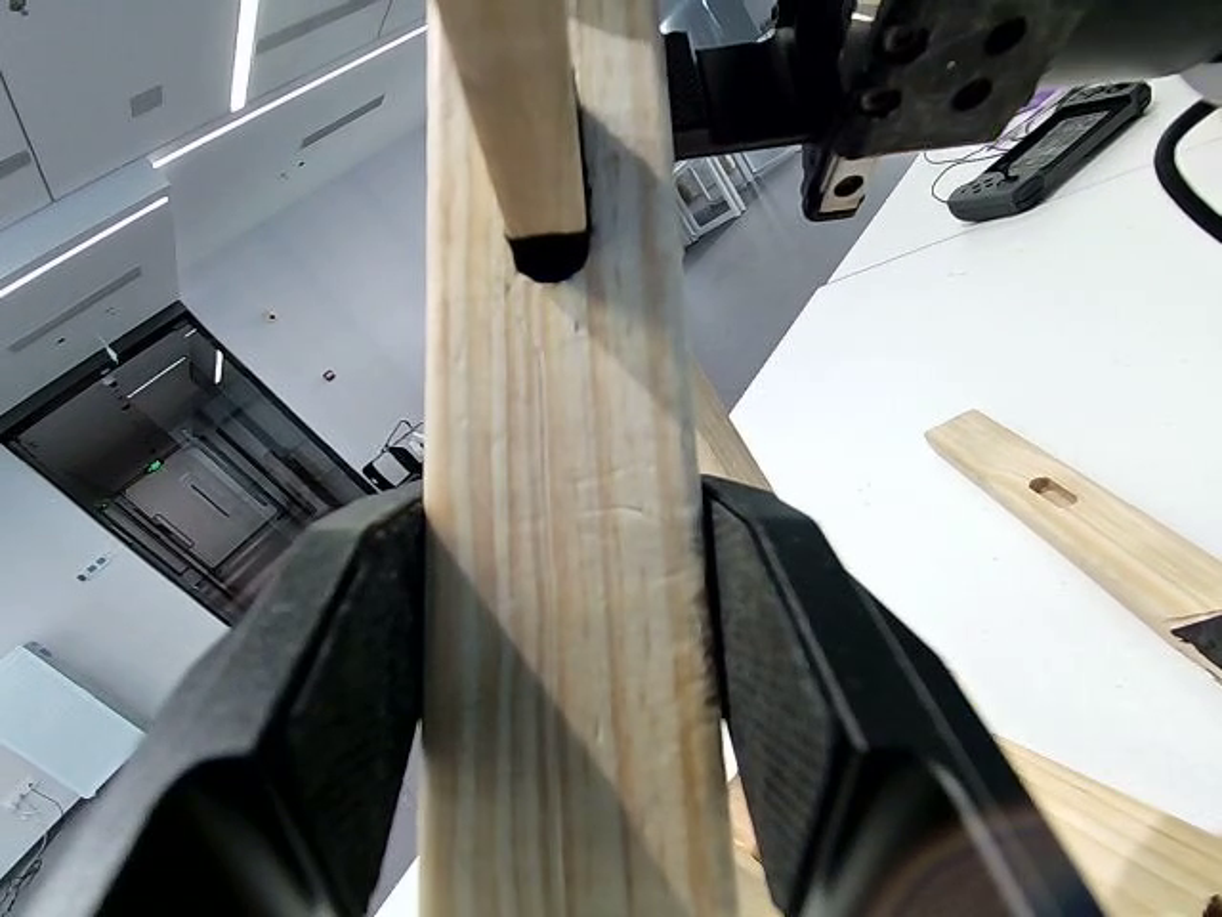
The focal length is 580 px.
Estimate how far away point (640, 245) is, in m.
0.092
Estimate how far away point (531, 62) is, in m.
0.066
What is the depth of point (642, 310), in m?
0.089
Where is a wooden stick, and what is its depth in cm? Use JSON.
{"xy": [575, 778], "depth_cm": 7.5}
